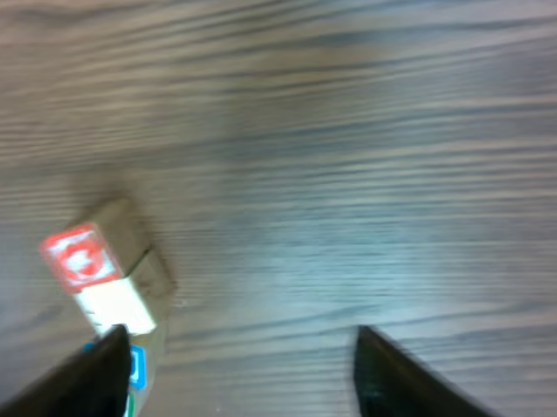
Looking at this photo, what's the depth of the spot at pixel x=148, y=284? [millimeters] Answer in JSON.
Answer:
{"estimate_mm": 183}
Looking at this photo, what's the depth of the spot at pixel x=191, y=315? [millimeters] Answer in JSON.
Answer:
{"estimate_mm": 209}
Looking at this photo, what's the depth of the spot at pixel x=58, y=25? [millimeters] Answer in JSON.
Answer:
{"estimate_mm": 151}
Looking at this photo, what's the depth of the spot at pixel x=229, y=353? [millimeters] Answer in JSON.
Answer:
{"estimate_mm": 218}
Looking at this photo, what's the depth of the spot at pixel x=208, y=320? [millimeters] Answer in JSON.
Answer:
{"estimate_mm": 209}
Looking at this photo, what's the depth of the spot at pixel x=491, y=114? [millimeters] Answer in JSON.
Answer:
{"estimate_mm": 150}
